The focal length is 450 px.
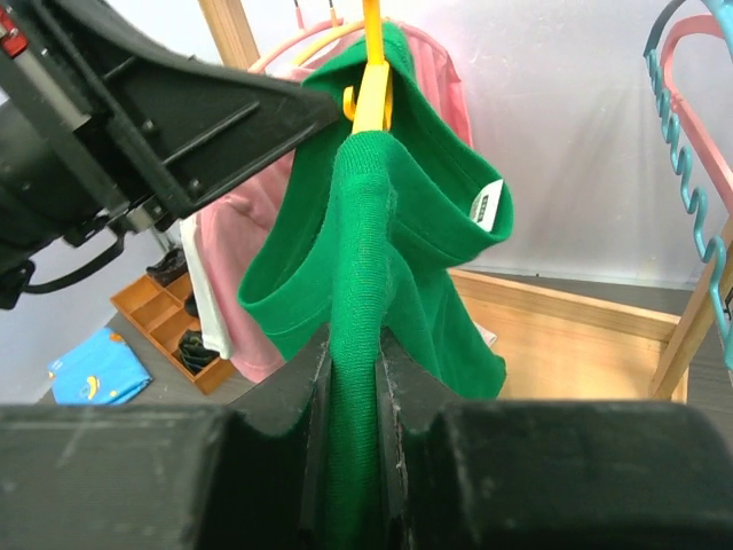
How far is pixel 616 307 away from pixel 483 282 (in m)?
0.20

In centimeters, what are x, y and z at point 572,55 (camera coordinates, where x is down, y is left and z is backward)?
(-29.3, -27.6, -58.0)

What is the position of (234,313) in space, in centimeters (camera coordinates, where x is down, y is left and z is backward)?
(3.1, 11.6, -41.6)

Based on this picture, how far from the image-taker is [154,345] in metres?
0.87

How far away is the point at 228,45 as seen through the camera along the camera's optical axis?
0.49m

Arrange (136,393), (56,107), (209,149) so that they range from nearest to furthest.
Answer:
(56,107), (209,149), (136,393)

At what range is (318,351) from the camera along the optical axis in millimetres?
115

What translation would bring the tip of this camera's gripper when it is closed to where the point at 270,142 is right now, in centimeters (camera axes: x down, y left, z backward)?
(-7.9, 3.8, -5.1)

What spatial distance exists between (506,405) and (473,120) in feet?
2.35

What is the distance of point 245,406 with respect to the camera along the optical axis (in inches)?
3.15

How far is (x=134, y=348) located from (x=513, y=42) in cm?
83.5

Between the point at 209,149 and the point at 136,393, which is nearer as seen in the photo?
the point at 209,149

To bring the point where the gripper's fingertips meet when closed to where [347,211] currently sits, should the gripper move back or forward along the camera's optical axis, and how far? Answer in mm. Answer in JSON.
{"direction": "back", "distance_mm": 21}

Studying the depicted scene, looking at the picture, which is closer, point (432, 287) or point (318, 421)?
point (318, 421)

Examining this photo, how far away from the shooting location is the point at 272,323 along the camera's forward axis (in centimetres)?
19.7

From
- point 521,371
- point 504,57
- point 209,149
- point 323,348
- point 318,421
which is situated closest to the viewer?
point 318,421

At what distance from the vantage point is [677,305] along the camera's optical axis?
2.383 feet

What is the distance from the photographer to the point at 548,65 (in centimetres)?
59.8

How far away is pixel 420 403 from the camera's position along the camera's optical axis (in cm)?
8.1

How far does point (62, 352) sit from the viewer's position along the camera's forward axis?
91.6 centimetres

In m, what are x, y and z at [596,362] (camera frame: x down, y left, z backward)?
(0.123, -0.352, -0.667)

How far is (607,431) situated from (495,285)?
75.9cm

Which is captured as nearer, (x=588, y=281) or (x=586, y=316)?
(x=586, y=316)

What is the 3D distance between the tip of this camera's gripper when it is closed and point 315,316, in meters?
0.03

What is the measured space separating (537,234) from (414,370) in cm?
75.9

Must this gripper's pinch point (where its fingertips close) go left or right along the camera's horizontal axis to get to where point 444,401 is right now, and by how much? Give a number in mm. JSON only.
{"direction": "right", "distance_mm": 18}

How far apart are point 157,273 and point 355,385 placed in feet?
3.06
